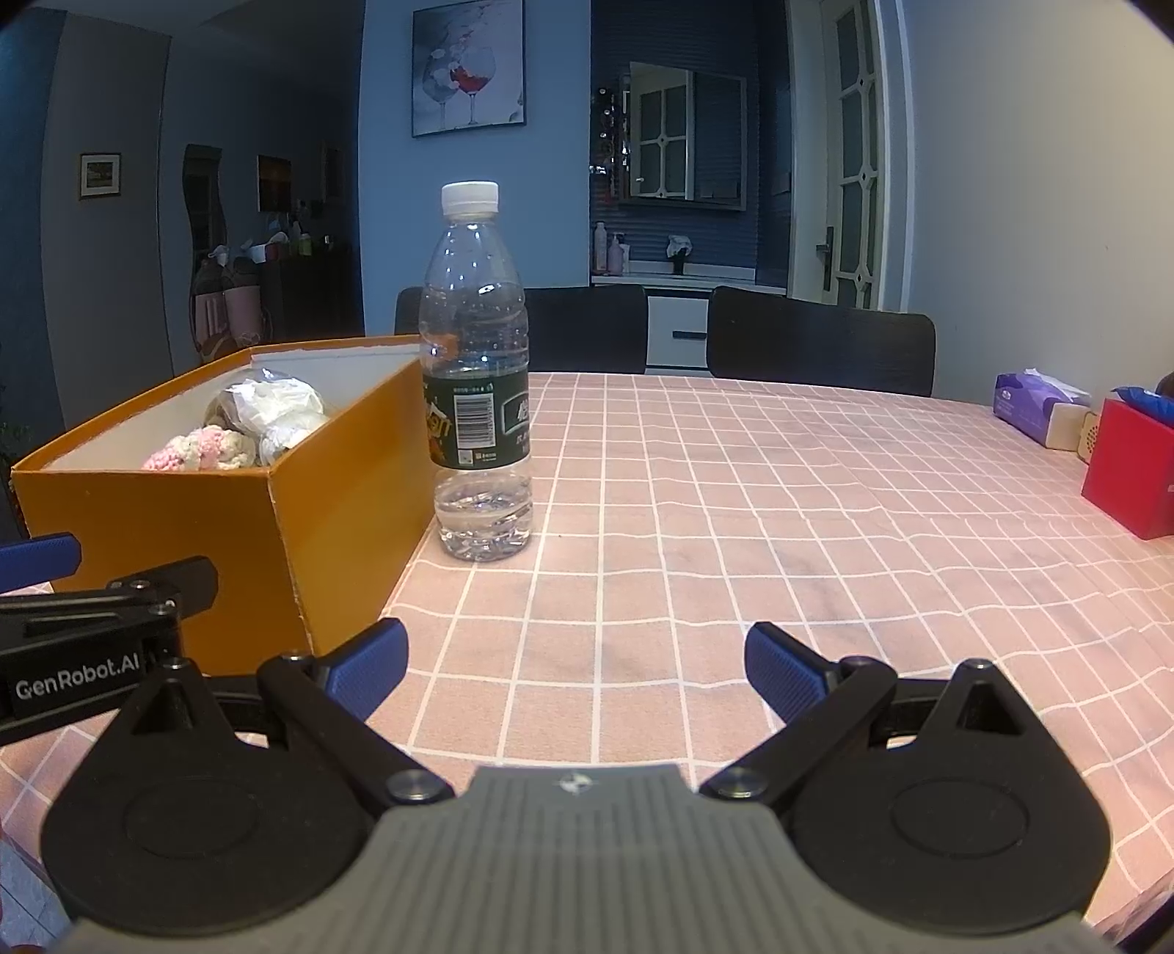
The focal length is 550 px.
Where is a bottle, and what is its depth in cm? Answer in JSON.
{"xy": [475, 329], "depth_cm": 28.3}
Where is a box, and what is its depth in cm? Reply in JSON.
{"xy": [312, 538], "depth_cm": 21.3}
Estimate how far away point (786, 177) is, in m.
1.836
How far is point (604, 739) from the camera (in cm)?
21.9
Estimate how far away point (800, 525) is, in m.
0.389
